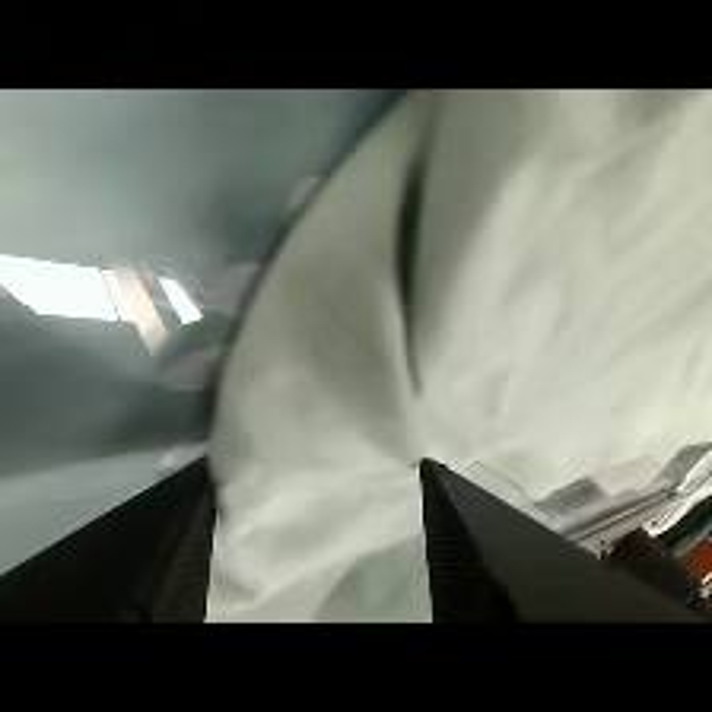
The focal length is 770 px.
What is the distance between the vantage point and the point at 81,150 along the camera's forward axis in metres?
0.105

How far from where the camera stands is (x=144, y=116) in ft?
0.352

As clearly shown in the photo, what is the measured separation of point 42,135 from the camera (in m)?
0.101

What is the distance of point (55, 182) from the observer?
106 mm

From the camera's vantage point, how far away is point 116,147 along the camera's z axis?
0.354 feet
